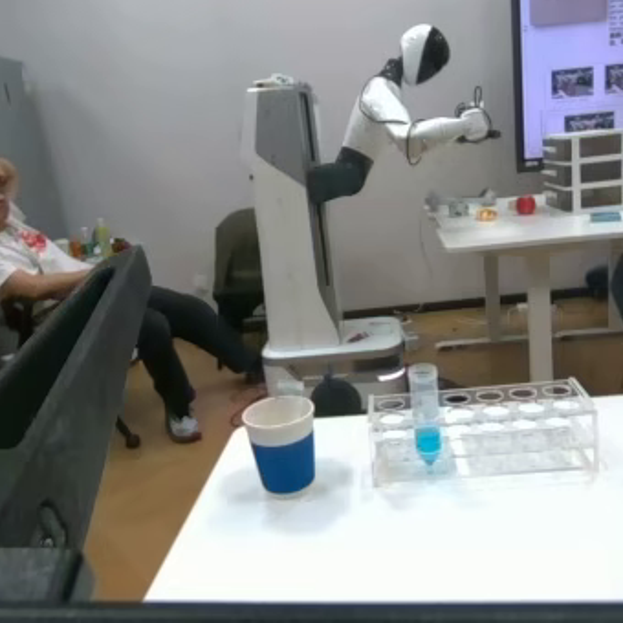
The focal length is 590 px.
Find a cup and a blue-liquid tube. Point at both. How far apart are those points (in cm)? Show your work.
Cup: pixel (277, 420), depth ≈ 65.0 cm
Blue-liquid tube: pixel (424, 372), depth ≈ 62.7 cm
Gap in the image plane ≈ 16.7 cm
Depth gap = 65.0 - 62.7 = 2.3 cm
Total distance = √(gap in the image plane² + depth gap²) = √(16.7² + 2.3²) = 16.9 cm
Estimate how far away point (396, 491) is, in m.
0.631
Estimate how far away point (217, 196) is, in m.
3.617
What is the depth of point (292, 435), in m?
0.616
